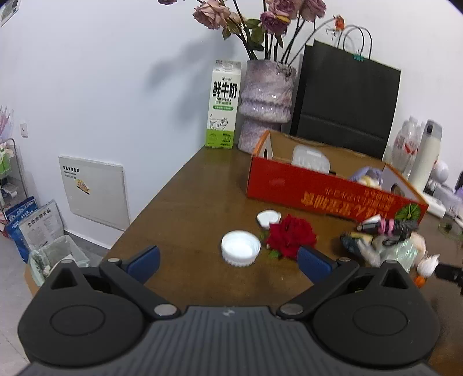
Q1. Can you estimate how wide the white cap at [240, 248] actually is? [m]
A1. approximately 0.042 m

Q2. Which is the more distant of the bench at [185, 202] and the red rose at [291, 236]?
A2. the bench

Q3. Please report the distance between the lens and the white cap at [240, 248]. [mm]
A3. approximately 221 mm

